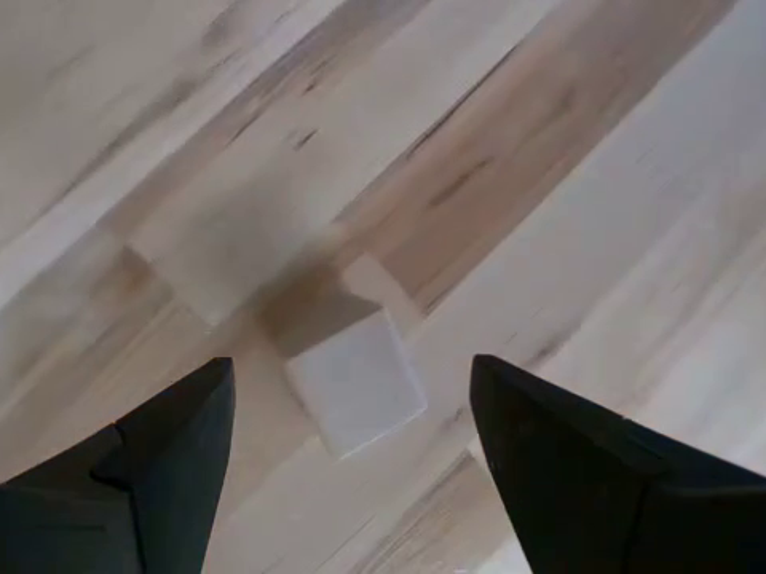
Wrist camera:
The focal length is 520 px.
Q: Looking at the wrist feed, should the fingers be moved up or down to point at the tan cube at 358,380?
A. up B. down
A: B.
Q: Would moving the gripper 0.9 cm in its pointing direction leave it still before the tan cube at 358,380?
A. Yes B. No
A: A.
